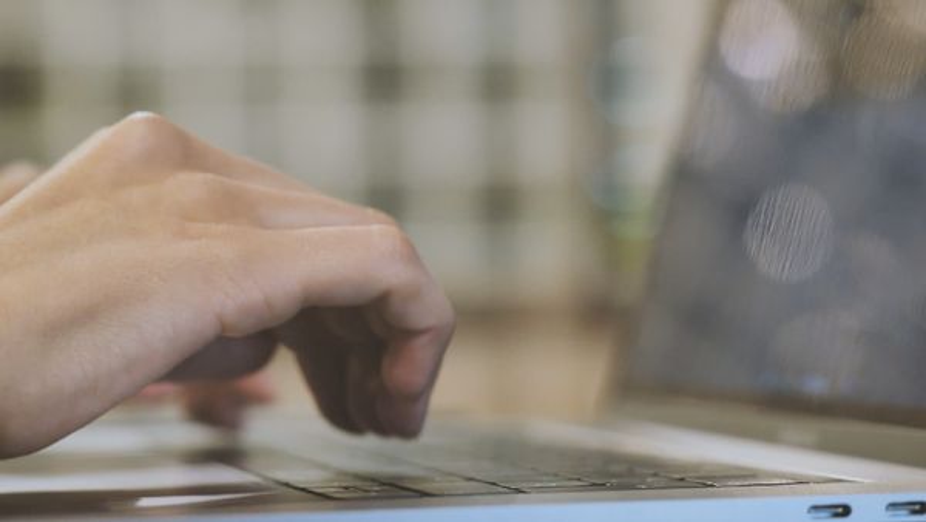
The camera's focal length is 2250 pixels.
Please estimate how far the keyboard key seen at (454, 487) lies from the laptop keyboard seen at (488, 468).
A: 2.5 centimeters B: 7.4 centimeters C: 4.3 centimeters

C

